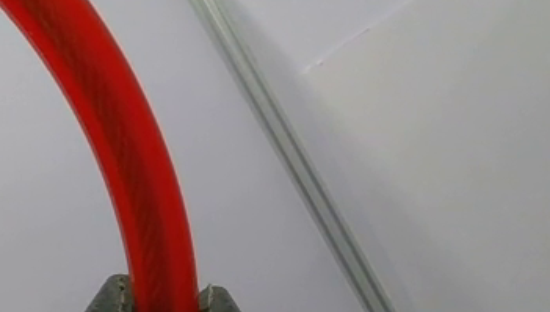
[request] For this image, determine the depth of the surface at (303, 265). Measure in mm. Just the number.
[reply] 988
[request] For this image, determine the depth of the surface at (372, 47). Measure in mm. Just the number.
[reply] 888
[request] For this image, determine the depth of the surface at (293, 8). Measure in mm. Just the number.
[reply] 948
[request] For this image, determine the depth of the surface at (356, 309). Measure in mm. Just the number.
[reply] 1018
[request] For this image, determine the depth of the surface at (140, 25). Measure in mm. Just the number.
[reply] 968
[request] For this image, determine the depth of the surface at (428, 79). Measure in mm. Just the number.
[reply] 850
[request] Camera distance of the surface at (270, 118), in mm? Just the number.
[reply] 1026
